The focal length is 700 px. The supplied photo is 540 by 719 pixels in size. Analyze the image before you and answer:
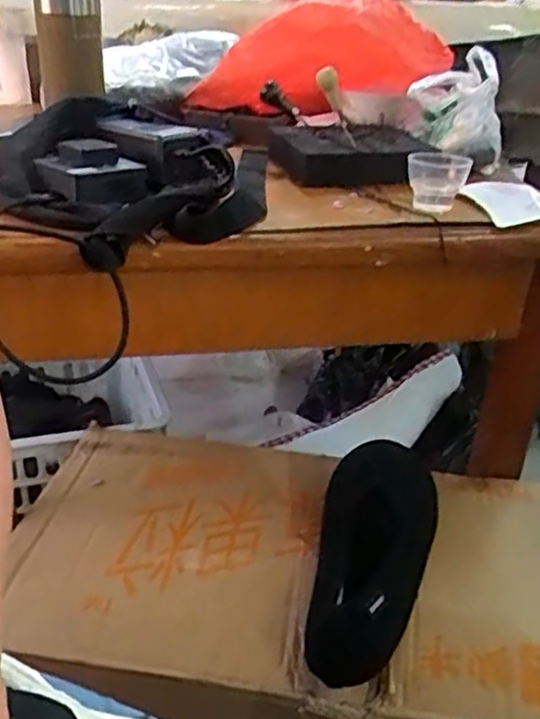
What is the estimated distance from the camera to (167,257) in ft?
1.914

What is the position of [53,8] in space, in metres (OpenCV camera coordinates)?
(-0.232, -0.373, 0.765)

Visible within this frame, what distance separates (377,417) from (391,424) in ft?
0.092

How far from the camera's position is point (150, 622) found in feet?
1.866

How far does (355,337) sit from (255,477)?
8.17 inches

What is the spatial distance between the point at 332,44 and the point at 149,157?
34.1cm

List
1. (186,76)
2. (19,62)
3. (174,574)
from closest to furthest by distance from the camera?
(174,574)
(186,76)
(19,62)

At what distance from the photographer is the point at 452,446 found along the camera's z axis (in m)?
1.113

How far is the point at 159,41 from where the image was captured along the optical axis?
3.365 feet

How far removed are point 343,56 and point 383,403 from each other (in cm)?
55.4

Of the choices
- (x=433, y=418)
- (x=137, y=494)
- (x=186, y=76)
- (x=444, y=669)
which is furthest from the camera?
(x=433, y=418)

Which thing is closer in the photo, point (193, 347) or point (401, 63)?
point (193, 347)

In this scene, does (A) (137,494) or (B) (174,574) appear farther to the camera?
(A) (137,494)

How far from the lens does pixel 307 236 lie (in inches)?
23.15

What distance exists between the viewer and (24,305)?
2.006 feet

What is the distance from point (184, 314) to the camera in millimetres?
623

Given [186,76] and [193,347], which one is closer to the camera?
[193,347]

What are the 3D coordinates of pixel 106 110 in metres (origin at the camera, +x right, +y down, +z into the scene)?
(-0.165, -0.251, 0.717)

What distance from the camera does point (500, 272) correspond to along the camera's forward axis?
622 millimetres

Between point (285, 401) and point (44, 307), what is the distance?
989mm

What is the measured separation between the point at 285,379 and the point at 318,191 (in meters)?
0.877

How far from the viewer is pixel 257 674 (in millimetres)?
546

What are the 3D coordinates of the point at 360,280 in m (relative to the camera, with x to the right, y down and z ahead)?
(0.078, -0.068, 0.610)
